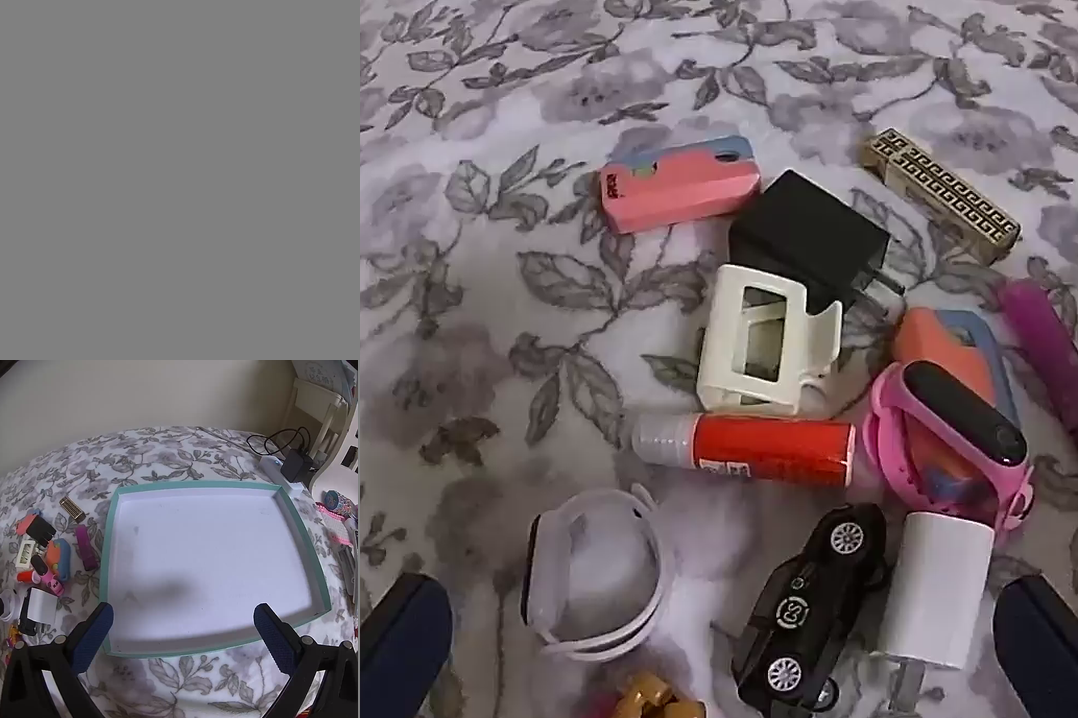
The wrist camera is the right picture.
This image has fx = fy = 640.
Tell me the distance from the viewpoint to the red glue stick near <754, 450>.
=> 211 millimeters
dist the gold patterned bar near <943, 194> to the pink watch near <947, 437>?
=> 133 millimeters
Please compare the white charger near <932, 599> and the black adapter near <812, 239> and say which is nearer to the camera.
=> the white charger
